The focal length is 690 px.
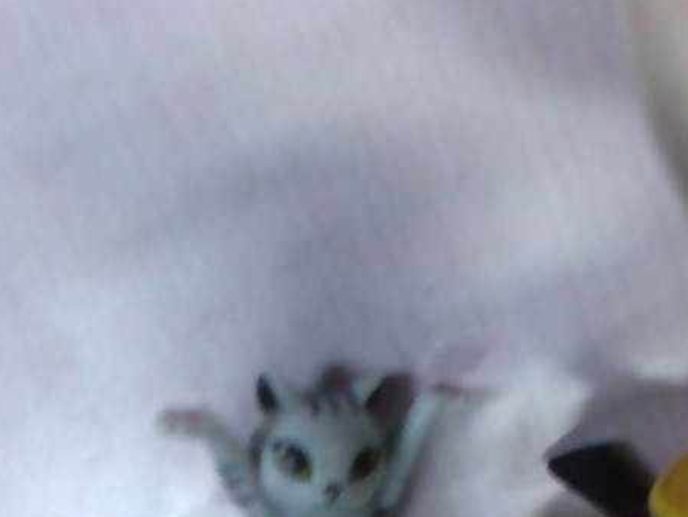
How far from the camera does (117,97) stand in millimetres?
101

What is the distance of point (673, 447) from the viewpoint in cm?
10.8

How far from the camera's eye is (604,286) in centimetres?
10.3

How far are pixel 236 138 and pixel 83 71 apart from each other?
2.3 centimetres

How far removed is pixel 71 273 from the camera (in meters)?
0.108

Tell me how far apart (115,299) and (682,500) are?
0.281 feet

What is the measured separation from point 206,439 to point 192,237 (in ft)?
0.106

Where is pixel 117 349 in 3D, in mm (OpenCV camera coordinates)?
(-35, 14, 110)

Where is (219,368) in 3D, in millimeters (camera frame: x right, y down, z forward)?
(-19, 17, 110)

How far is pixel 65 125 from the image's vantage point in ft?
0.336

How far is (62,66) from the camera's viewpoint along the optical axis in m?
0.101

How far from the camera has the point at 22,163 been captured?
104 mm

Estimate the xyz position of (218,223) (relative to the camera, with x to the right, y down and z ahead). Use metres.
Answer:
(-0.018, -0.005, 0.104)

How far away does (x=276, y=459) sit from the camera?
93mm

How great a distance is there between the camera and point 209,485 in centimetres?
11.4

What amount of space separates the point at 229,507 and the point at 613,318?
0.068 metres

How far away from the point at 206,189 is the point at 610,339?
0.065m
